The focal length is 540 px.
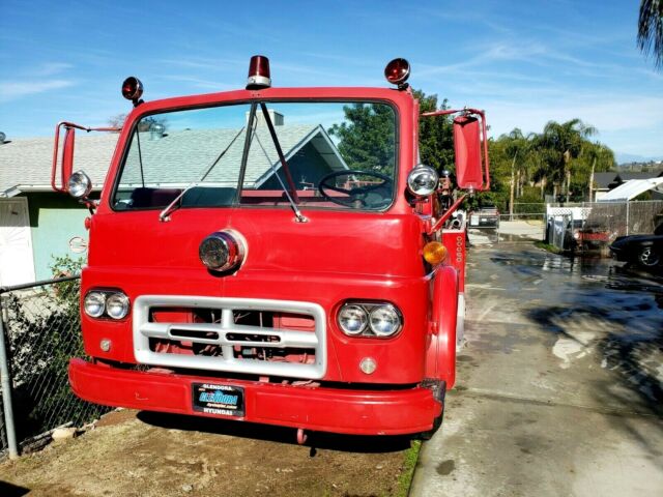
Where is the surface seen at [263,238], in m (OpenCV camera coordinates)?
(-0.40, -0.06, 3.21)

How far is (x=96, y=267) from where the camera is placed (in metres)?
3.53

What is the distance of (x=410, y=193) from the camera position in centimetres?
324

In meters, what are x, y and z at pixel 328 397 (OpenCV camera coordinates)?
(-0.01, 0.81, 2.95)

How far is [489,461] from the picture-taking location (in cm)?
389

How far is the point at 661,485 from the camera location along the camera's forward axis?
3.53 m

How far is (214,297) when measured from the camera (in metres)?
3.12

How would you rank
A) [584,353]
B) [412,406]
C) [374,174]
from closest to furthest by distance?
[412,406] < [374,174] < [584,353]

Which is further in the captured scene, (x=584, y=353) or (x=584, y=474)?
(x=584, y=353)

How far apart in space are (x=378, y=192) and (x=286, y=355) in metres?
1.17

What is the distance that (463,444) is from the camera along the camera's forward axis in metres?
4.16

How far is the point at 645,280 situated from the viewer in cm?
1223

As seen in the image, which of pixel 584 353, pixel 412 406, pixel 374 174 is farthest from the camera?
pixel 584 353

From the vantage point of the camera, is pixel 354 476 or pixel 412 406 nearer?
pixel 412 406

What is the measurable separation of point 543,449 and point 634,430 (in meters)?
0.91

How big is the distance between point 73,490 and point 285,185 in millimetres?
2458

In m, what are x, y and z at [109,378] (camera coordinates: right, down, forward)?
(-1.36, 0.80, 3.33)

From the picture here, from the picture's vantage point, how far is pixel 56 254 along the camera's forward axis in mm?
12875

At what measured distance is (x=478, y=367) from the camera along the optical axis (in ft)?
19.8

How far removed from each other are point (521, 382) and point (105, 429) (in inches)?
156

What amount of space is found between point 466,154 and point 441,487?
85.2 inches

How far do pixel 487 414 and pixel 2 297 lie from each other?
13.2 feet

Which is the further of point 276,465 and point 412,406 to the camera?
point 276,465
